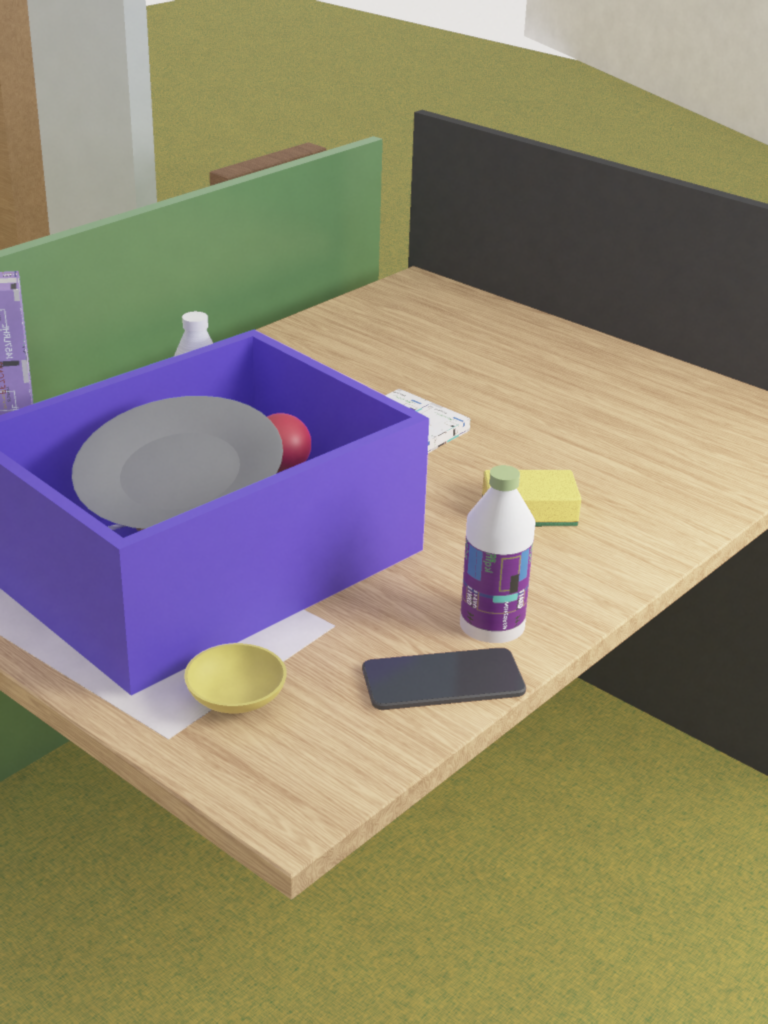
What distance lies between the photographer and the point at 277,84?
570.3cm

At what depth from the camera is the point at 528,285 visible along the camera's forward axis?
2231 mm

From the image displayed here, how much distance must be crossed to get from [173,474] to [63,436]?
14.7 cm

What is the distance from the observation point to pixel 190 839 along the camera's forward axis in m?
2.126

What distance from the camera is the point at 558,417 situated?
6.329 ft

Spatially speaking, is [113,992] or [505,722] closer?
[505,722]

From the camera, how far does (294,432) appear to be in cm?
155.3

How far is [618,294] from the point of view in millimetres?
2124

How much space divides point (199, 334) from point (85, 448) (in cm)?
25.8

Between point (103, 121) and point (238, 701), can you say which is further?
point (103, 121)

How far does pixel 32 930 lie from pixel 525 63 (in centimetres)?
494.0

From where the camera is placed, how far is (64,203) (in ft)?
9.214

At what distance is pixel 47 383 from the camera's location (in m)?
1.998

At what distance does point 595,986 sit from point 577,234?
1069 millimetres

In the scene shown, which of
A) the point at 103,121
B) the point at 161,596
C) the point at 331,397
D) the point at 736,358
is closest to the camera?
the point at 161,596

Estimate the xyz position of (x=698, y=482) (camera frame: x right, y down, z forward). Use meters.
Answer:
(0.393, -0.037, 1.790)

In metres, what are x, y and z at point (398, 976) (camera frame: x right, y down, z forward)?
(0.019, 0.622, 1.920)
